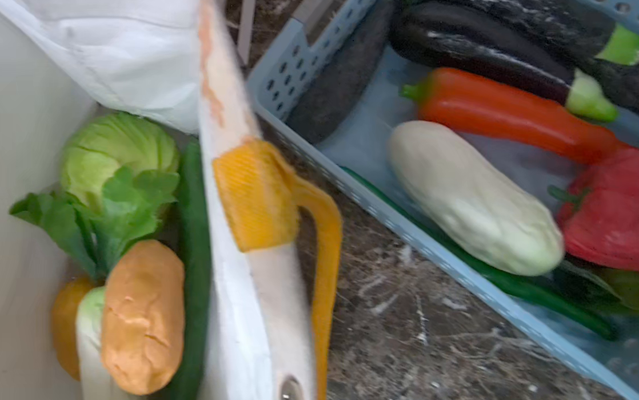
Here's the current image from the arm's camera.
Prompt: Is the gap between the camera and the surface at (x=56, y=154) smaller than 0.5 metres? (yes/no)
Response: Yes.

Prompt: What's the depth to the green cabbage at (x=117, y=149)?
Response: About 0.252 metres.

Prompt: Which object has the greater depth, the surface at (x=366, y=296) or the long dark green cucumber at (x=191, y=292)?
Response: The surface at (x=366, y=296).

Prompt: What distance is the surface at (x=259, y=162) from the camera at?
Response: About 0.141 metres.

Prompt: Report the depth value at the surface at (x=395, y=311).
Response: About 0.315 metres.

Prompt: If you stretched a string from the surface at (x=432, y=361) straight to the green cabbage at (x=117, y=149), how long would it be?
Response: About 0.274 metres.

